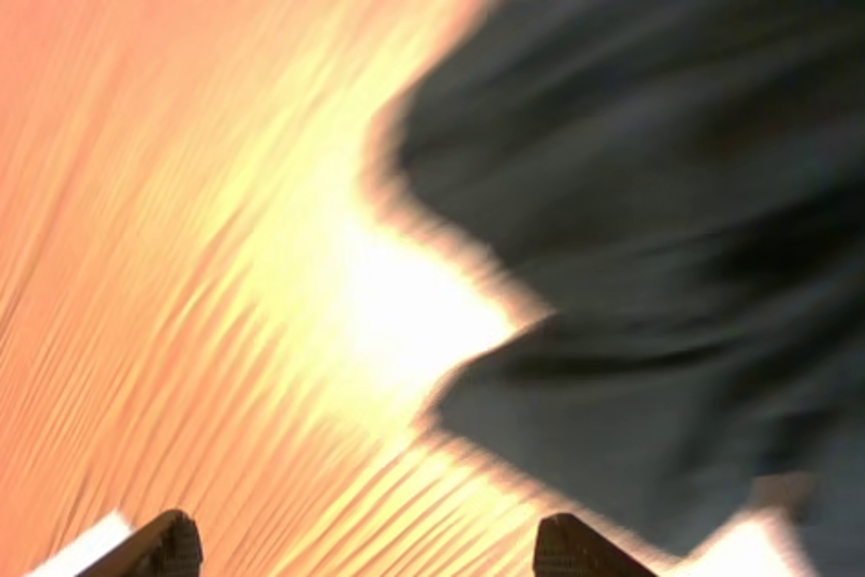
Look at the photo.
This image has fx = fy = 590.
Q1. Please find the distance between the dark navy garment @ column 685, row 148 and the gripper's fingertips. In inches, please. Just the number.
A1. 7.4

